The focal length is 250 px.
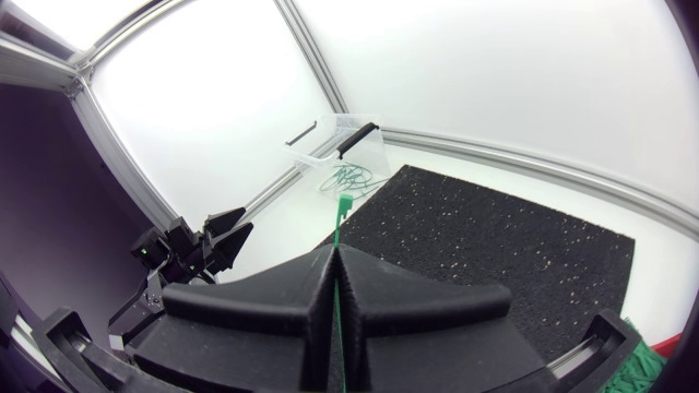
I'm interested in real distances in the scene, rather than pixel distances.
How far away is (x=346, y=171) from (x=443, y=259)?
0.436m

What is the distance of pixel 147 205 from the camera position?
0.594 m

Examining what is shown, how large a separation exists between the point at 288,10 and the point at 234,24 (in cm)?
19.5

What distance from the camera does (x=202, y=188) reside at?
2.399 ft

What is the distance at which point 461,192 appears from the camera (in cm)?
47.9

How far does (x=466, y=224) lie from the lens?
0.415 m

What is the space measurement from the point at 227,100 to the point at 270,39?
257 mm

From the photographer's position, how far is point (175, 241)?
345 millimetres

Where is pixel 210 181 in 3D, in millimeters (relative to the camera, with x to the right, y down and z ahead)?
(-425, -8, 742)

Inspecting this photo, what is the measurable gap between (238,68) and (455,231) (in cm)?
76.5

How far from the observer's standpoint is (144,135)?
0.581 m

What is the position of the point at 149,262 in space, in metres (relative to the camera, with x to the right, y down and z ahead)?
(-0.321, 0.133, 0.313)

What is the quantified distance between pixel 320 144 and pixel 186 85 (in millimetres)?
521

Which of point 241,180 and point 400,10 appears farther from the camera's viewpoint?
point 241,180

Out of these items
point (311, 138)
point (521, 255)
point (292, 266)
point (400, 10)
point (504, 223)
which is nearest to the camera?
point (292, 266)

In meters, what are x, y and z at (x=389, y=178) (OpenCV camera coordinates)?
(0.131, -0.015, 0.641)

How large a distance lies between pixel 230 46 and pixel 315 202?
1.888ft

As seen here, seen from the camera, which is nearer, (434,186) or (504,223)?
(504,223)

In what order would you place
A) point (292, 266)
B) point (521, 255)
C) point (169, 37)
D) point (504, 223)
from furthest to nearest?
point (169, 37)
point (504, 223)
point (521, 255)
point (292, 266)

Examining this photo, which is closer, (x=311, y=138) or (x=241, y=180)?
(x=241, y=180)

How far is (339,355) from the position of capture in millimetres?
326

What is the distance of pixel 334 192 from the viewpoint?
27.66 inches

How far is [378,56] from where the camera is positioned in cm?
62.5
